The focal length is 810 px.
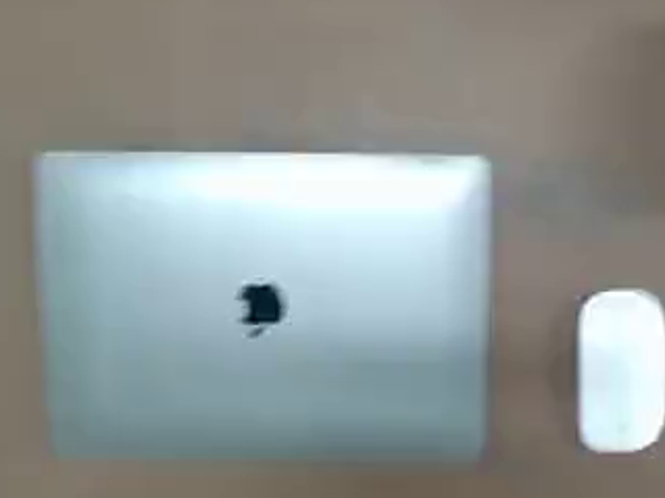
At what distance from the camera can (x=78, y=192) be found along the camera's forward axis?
568 mm

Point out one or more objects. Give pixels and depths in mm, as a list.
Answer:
- closed laptop (263,309): 554 mm

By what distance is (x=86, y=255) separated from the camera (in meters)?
0.568

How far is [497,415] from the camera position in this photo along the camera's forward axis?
1.795ft

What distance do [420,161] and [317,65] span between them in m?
0.094

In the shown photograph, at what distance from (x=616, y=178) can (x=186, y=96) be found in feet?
0.965

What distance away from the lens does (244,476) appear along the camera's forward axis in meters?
0.567

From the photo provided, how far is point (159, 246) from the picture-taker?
56.1 centimetres

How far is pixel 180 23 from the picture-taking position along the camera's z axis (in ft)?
1.845

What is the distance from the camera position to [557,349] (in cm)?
54.1

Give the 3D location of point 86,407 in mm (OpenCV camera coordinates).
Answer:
(-170, 111, 573)

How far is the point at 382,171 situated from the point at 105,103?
19.3 cm

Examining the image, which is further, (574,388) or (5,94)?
(5,94)

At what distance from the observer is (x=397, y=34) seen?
1.795 feet

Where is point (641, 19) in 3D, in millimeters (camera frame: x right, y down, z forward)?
(205, -152, 530)

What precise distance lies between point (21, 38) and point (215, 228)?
18.1cm
